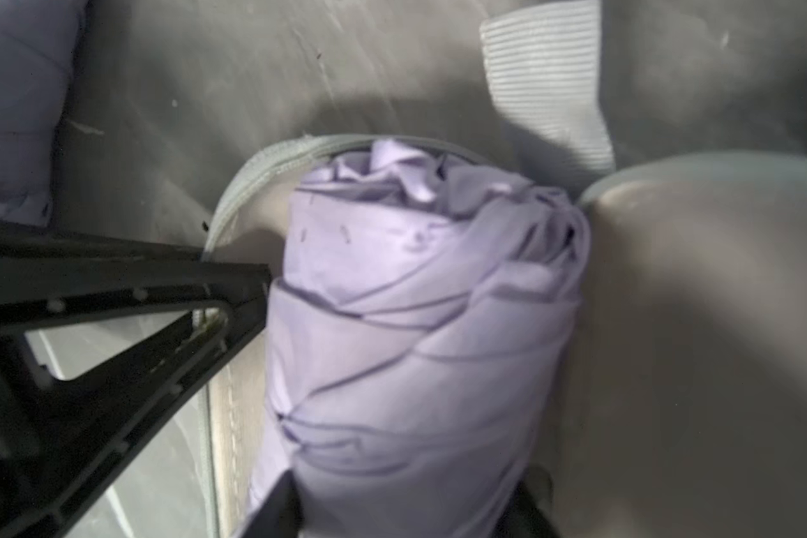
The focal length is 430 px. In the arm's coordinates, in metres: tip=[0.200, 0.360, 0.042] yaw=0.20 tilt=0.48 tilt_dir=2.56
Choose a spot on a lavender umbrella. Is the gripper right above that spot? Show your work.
Lavender umbrella: at (421, 326)
Going straight down, the gripper lands at: (388, 492)
Gap right in the picture ≈ 0.011 m
Gap up in the picture ≈ 0.041 m
Picture right, in the arm's axes = (cos(yaw), sin(yaw)) = (cos(0.20), sin(0.20)) = (0.980, 0.199)
Picture up, in the arm's axes = (-sin(yaw), cos(yaw)) = (-0.199, 0.980)
Move = gap right * picture right + gap up * picture up = 0.011 * (0.980, 0.199) + 0.041 * (-0.199, 0.980) = (0.003, 0.042) m
New position = tip + move = (0.200, 0.360) + (0.003, 0.042) = (0.203, 0.402) m
Distance to move = sqrt(0.003^2 + 0.042^2) = 0.042 m
Lined up (within 0.02 m)? 0.042 >= 0.02, so no
